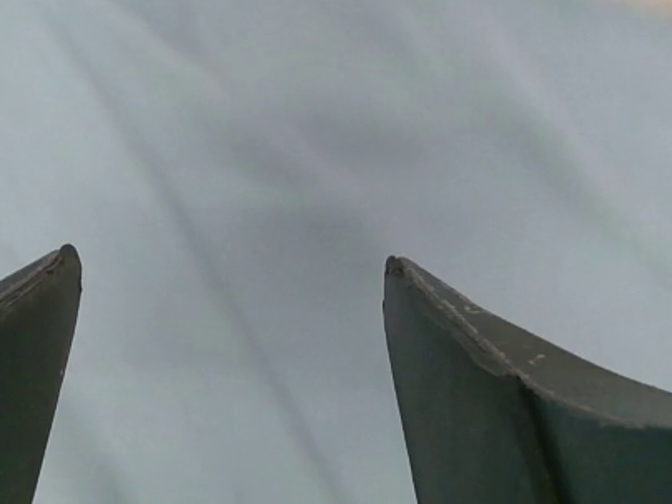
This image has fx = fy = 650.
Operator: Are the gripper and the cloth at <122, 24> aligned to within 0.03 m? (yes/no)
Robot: no
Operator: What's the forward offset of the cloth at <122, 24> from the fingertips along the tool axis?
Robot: Roughly 14.9 cm ahead of the tips.
